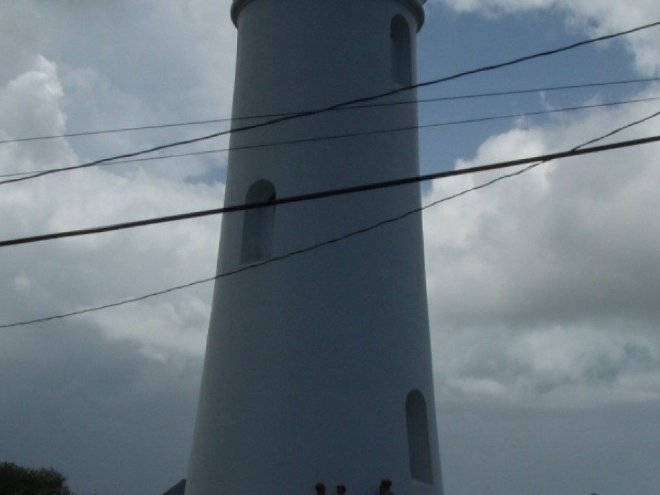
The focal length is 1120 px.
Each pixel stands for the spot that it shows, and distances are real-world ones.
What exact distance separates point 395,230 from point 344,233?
31.8 inches

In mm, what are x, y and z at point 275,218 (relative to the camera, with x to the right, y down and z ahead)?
(-675, -355, 13927)

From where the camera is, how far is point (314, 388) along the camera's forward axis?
12.9 metres

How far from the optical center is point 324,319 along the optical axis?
13156mm

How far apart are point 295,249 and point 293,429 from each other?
7.11 feet

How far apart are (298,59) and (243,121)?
43.3 inches

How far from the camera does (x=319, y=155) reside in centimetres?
1384

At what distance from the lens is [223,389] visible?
44.5 feet

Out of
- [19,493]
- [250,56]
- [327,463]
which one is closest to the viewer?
[327,463]

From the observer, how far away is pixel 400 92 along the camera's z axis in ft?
48.6

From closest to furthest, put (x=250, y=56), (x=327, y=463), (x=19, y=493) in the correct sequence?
1. (x=327, y=463)
2. (x=250, y=56)
3. (x=19, y=493)

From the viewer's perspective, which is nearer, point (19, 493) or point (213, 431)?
point (213, 431)

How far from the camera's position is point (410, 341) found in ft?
45.2

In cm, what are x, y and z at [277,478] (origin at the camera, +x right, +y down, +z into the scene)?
(-59, 261, 1272)

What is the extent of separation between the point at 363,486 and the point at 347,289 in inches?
90.3

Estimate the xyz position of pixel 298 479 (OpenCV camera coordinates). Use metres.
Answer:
(-0.35, 2.61, 12.62)

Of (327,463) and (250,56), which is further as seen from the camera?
(250,56)

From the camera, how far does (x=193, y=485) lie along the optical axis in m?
13.7

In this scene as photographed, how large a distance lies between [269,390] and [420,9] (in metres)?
5.81

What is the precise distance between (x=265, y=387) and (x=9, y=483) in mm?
17523

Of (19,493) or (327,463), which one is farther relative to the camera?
(19,493)

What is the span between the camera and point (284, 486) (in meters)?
12.7

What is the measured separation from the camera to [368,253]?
13.7 m
